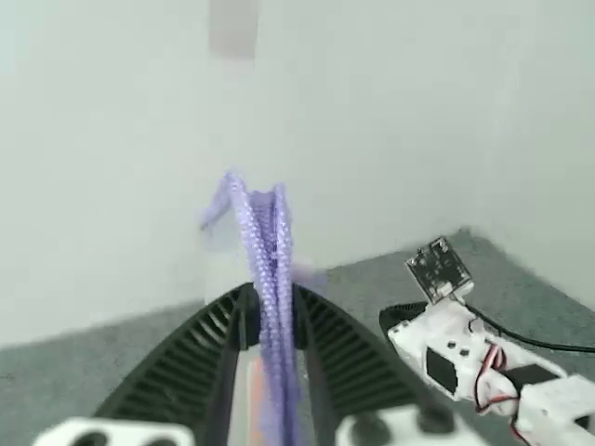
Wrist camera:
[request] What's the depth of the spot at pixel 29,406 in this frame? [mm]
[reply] Around 463mm.
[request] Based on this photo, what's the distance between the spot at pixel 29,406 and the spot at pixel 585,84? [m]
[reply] My estimate is 0.91m.
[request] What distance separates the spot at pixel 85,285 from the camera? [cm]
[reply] The spot at pixel 85,285 sits about 57cm away.
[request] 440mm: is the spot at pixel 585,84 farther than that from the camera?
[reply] Yes
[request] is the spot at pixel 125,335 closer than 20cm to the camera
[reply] No
